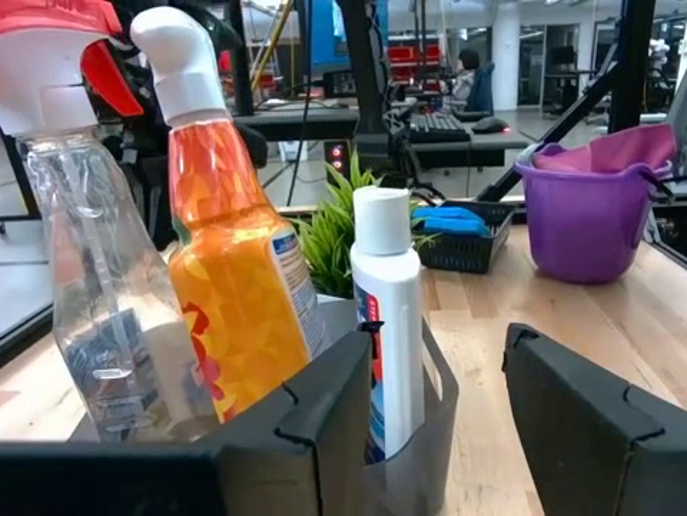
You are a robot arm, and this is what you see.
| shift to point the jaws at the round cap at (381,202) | 0.7 in left, 0.4 in up. |
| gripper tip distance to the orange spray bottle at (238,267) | 5.4 in. |
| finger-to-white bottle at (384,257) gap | 4.4 in. |
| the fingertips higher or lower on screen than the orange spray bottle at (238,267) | Lower. |
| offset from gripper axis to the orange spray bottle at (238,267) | 3.4 in left, 0.8 in down. |
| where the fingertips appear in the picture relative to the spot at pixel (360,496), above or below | Above. |
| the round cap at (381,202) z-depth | 8.3 in. |
